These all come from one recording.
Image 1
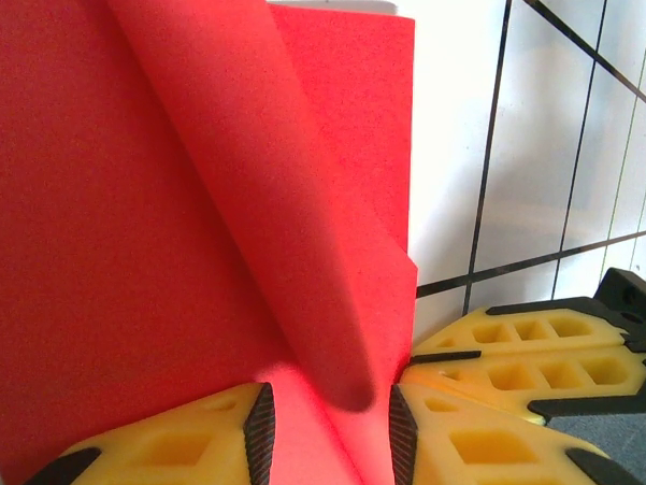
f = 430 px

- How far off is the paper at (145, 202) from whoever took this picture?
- Close to 7.0 centimeters.
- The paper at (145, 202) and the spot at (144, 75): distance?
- It comes to 2.0 centimeters.
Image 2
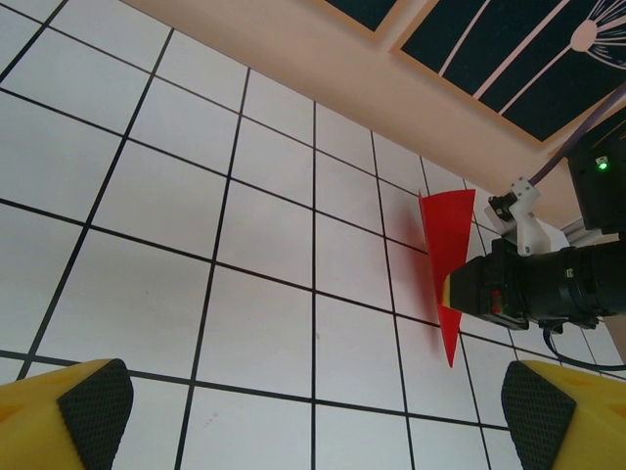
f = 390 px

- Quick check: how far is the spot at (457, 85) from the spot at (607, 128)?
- 27.4 centimeters
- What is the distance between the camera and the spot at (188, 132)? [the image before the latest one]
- 7.0 centimeters, roughly.
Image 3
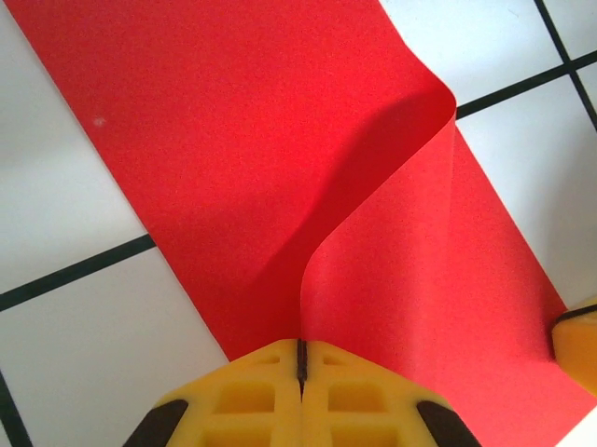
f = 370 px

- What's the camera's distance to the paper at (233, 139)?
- It's 10.5 centimeters away.
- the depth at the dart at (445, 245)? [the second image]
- The camera is 44.7 centimeters from the dart at (445, 245).
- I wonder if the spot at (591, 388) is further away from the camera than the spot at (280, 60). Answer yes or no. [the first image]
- Yes
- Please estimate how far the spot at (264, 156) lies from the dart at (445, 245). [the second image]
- About 23.1 centimeters, straight-line.
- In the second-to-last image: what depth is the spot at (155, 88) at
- It's 39.7 centimeters away.
